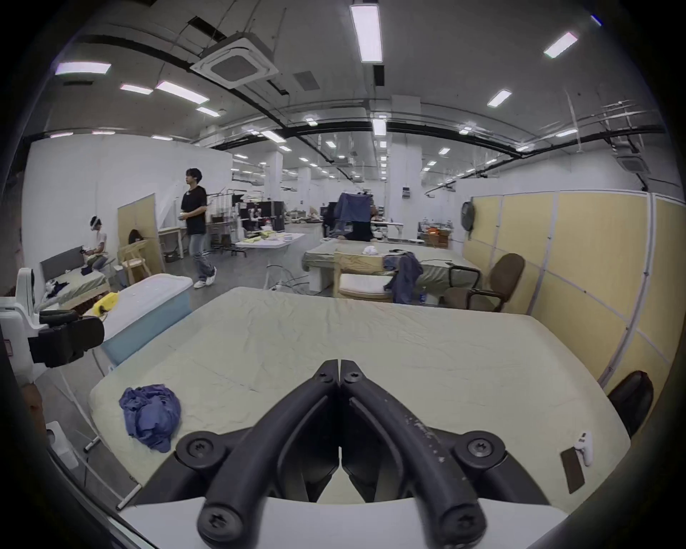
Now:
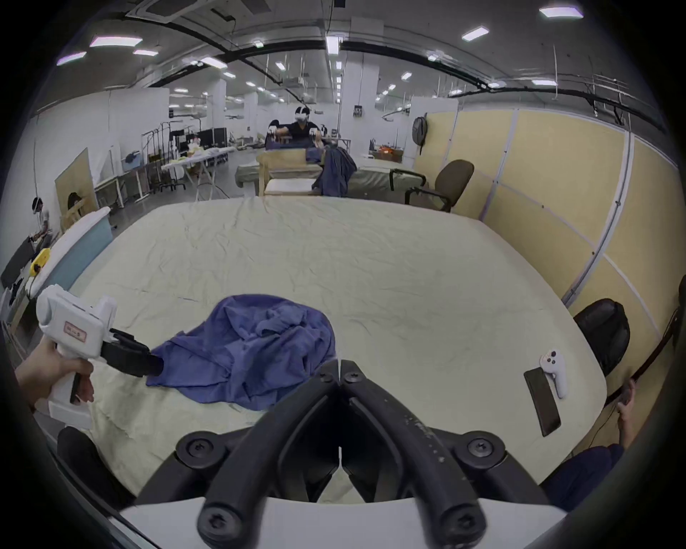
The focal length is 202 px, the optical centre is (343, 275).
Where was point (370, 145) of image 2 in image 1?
[418, 227]
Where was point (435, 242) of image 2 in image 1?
[498, 351]
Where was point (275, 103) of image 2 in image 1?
[326, 179]
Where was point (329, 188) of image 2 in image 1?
[402, 293]
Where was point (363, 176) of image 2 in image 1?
[423, 271]
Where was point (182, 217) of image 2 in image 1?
[268, 309]
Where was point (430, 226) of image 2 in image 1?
[492, 334]
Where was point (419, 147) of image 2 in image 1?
[468, 232]
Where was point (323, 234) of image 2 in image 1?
[411, 350]
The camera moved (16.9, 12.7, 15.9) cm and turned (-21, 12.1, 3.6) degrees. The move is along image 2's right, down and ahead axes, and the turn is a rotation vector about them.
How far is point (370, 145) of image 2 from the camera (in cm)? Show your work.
Same point in image 1: (418, 227)
Lens distortion: too large to triangulate
Depth ≈ 540.2 cm
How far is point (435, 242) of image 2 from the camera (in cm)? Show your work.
Same point in image 1: (498, 351)
Lens distortion: too large to triangulate
Depth ≈ 69.0 cm
